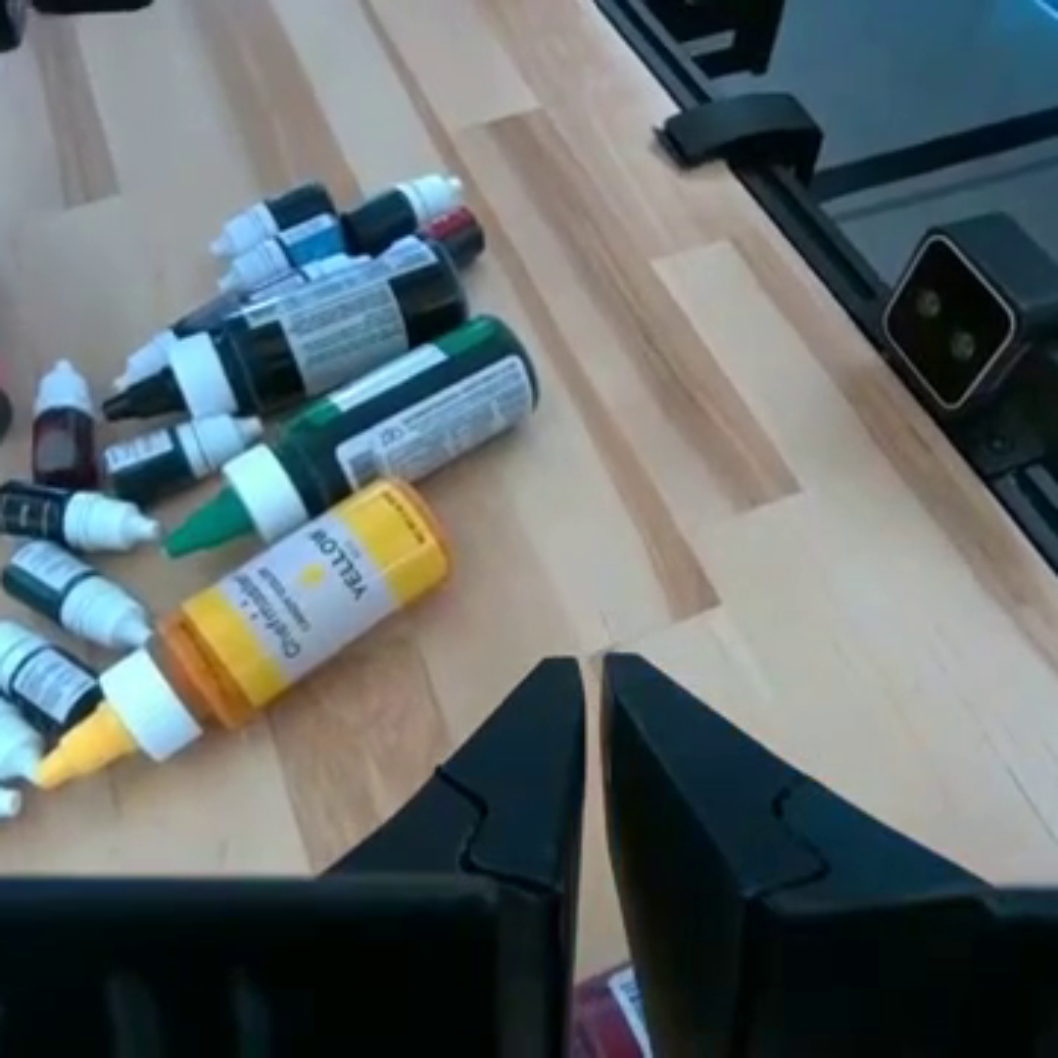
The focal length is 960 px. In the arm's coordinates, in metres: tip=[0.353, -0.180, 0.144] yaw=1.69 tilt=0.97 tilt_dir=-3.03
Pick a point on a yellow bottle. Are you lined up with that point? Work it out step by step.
Yellow bottle: pixel (257, 630)
Spot straight below the gripper: (551, 975)
Error right in the picture: about -0.074 m
Error up in the picture: about 0.074 m
Picture right, in the arm's axes = (cos(yaw), sin(yaw)) = (cos(1.69), sin(1.69)) = (-0.119, 0.993)
Picture up, in the arm's axes = (-sin(yaw), cos(yaw)) = (-0.993, -0.119)
Move = error right * picture right + error up * picture up = -0.074 * (-0.119, 0.993) + 0.074 * (-0.993, -0.119) = (-0.065, -0.082) m
Goal = tip + move = (0.353, -0.180) + (-0.065, -0.082) = (0.288, -0.262) m
Distance to move = sqrt((-0.065)^2 + (-0.082)^2) = 0.105 m
Lined up (within 0.02 m)? 0.105 >= 0.02, so no
